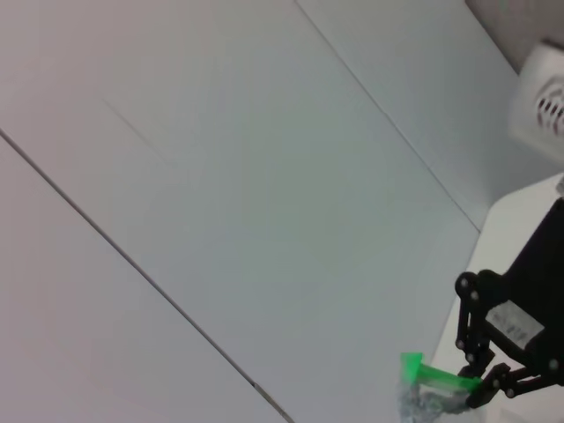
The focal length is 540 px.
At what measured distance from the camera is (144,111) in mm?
464

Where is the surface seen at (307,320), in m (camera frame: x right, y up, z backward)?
(0.029, -0.101, -0.510)

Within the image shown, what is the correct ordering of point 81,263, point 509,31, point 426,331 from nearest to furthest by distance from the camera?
point 81,263 < point 426,331 < point 509,31

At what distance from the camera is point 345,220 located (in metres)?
0.583

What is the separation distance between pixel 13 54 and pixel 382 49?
0.474m

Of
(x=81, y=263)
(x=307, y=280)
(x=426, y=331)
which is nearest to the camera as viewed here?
(x=81, y=263)

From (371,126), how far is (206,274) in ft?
1.031

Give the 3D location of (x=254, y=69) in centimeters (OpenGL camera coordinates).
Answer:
(-2.3, 15.1, -56.2)

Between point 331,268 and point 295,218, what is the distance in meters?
0.065

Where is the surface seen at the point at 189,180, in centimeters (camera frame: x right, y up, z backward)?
(-7.6, 3.0, -47.4)

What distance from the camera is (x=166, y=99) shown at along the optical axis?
48.2cm

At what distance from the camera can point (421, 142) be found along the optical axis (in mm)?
719

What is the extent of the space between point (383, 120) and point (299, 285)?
0.275 m

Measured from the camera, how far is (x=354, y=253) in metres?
0.578

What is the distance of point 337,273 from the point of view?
0.553 meters

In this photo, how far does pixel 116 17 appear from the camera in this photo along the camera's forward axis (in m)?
0.473

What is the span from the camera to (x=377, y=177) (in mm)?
641

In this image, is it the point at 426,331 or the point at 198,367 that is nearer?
the point at 198,367

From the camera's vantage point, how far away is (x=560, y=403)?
17.18 inches

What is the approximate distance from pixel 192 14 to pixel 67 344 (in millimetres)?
330

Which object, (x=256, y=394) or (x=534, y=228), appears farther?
(x=534, y=228)

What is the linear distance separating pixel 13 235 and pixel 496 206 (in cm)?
63.8

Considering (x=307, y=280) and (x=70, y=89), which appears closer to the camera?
(x=70, y=89)
